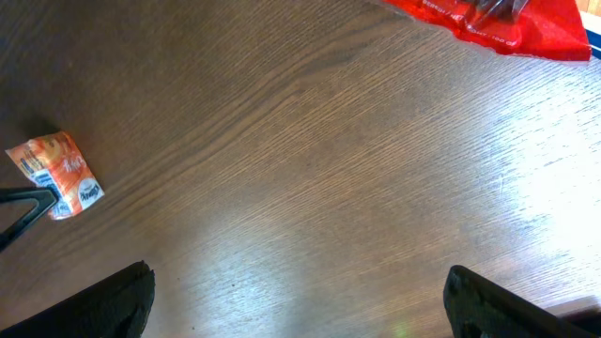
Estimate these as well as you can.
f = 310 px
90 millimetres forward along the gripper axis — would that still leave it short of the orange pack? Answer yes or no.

yes

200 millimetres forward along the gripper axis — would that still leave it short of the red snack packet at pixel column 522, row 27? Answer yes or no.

no

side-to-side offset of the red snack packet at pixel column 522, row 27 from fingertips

Something like 103 millimetres right.

